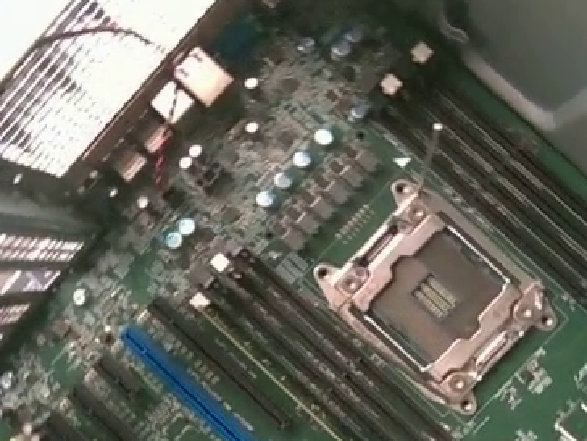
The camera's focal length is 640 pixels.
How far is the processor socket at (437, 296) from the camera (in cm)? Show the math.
Actual size ≈ 8.3 cm
Edges: (371, 237), (502, 355)
Apparent size = √((502 - 371)² + (355 - 237)²) = 176 px
Depth = focal length × actual size / apparent size = 640 × 8.3 / 176 = 30.2 cm
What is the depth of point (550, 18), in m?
0.231
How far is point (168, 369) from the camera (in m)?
0.311
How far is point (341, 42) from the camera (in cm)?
30.7
